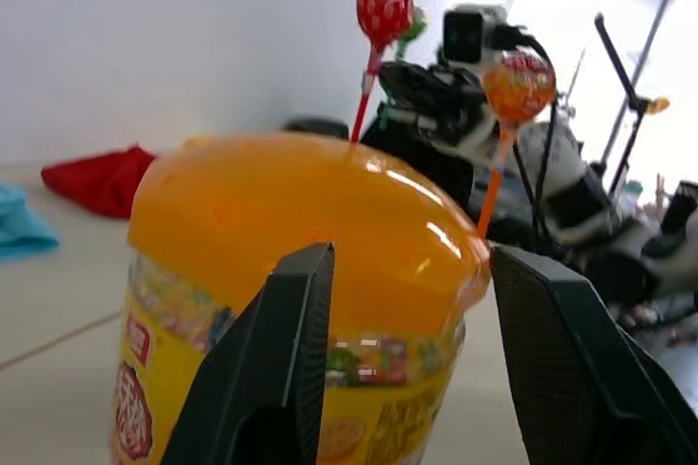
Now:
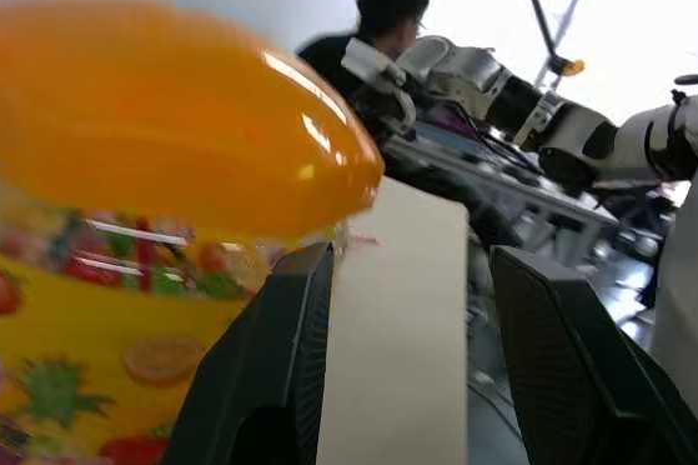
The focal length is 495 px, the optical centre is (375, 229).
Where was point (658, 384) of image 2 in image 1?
on the gripper
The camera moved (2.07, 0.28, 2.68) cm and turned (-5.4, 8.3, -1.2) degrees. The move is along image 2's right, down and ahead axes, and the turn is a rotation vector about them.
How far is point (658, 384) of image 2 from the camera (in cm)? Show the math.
Match in image 1: it moves with the camera, so can't triangulate
Estimated depth ≈ 6.3 cm
